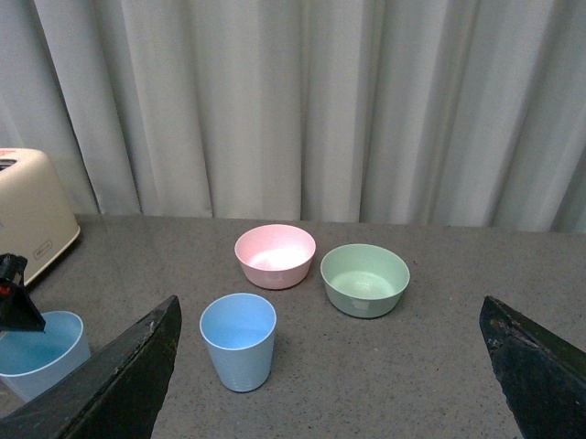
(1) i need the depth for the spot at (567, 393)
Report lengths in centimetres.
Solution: About 7.1 centimetres.
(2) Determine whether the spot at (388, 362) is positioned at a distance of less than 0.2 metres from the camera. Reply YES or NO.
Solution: NO.
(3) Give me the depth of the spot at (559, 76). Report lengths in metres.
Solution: About 0.565 metres.
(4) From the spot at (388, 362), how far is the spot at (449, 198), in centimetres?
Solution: About 40.3 centimetres.
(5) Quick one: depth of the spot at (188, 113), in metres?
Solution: About 0.598 metres.
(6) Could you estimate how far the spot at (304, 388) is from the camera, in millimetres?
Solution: About 390 millimetres.
